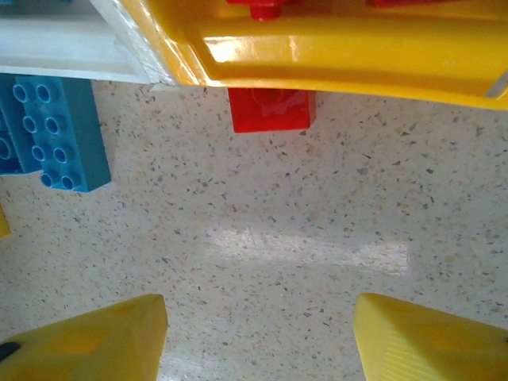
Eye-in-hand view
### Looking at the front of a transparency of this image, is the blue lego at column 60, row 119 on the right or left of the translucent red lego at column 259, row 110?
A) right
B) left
B) left

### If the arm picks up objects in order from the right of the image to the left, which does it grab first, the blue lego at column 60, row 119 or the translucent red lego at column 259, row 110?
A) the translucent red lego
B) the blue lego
A) the translucent red lego

